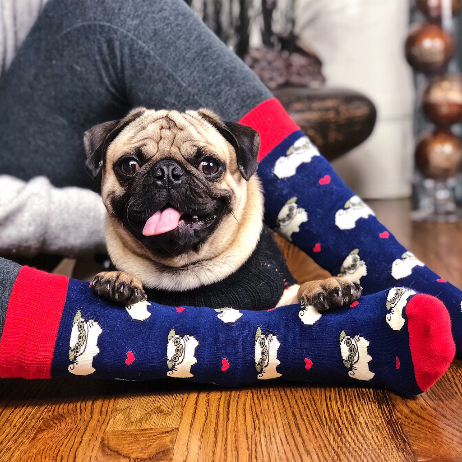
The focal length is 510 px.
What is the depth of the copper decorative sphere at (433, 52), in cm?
228.5
